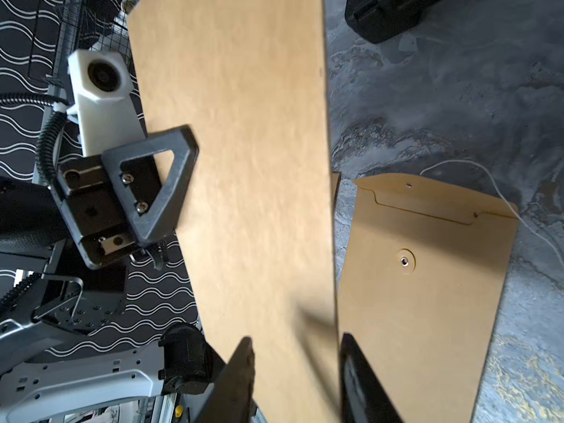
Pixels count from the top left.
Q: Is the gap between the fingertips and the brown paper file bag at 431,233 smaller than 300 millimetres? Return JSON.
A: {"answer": true}
